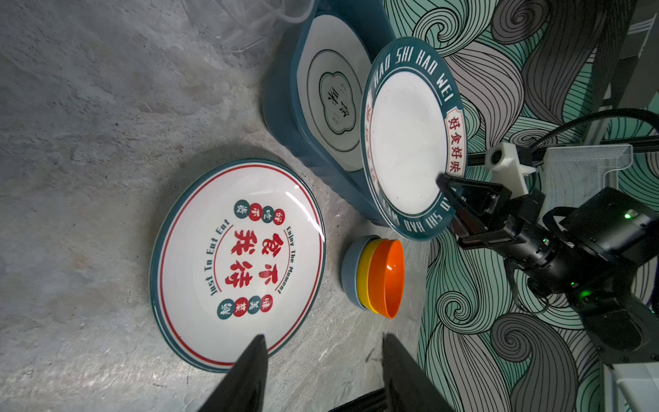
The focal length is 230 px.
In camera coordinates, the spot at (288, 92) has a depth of 20.5 centimeters.
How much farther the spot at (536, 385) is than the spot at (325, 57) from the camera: 28.4 centimeters.
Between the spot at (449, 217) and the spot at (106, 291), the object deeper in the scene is the spot at (449, 217).
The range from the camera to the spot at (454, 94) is 28.7 centimeters.
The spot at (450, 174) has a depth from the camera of 30.5 centimeters.
